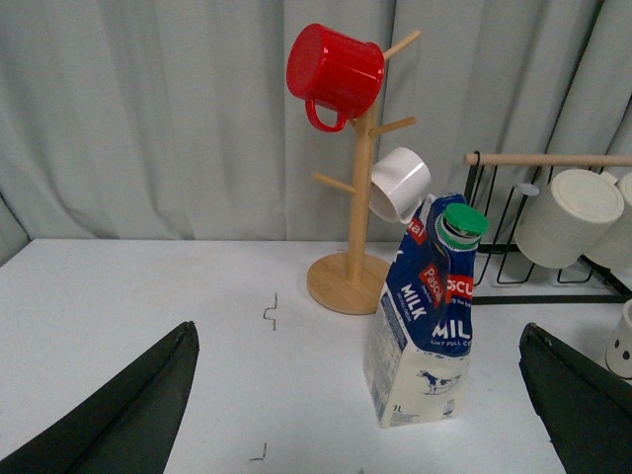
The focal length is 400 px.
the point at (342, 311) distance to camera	49 cm
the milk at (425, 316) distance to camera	31 cm
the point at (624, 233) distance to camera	45 cm
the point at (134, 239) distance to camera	64 cm
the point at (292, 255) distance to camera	61 cm
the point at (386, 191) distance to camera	46 cm
